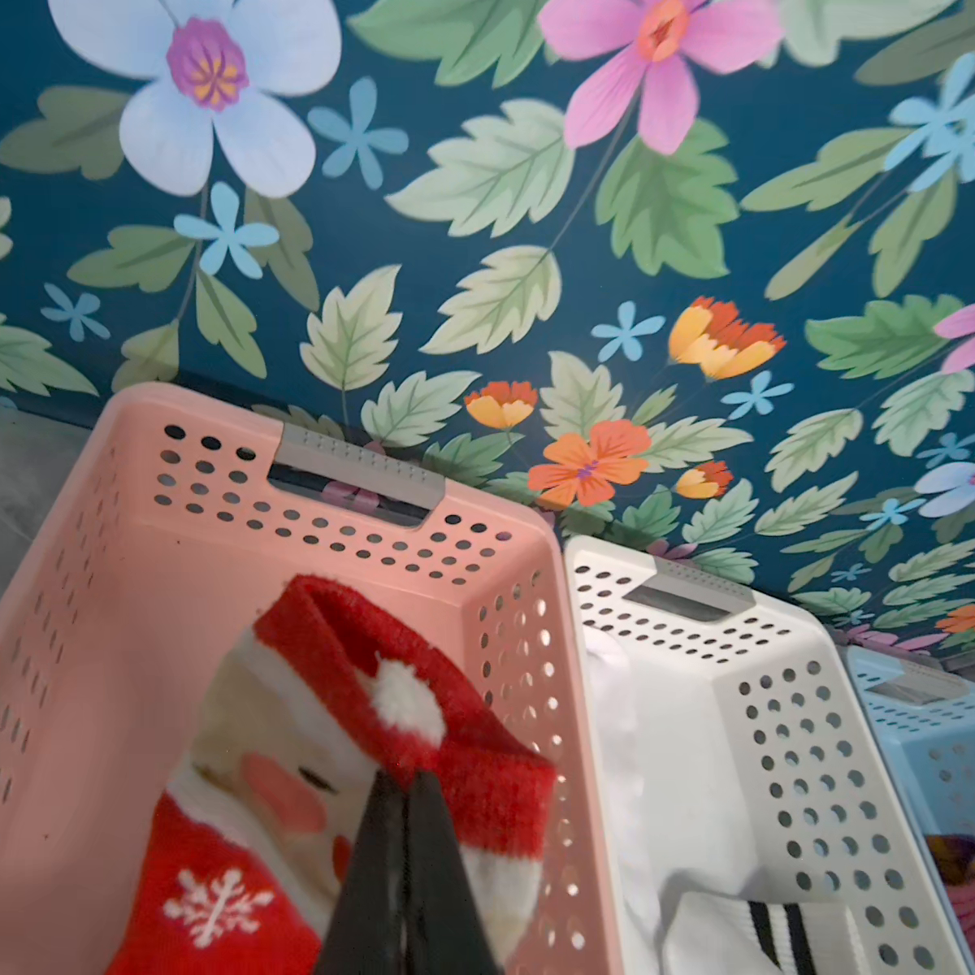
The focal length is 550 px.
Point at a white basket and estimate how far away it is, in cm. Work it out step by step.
Pixel: (769, 790)
Edges: (642, 810), (865, 718)
Size in pixels = sqrt((865 - 642)**2 + (810 - 718)**2) = 241 px
True size ~ 13.9 cm
Distance from the camera = focal length * true size / size in pixels = 550 * 13.9 / 241 = 31.7 cm
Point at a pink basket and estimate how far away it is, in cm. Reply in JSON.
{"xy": [173, 543], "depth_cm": 26.9}
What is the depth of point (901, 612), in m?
0.522
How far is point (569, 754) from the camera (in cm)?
22.4
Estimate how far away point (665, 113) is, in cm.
19.3
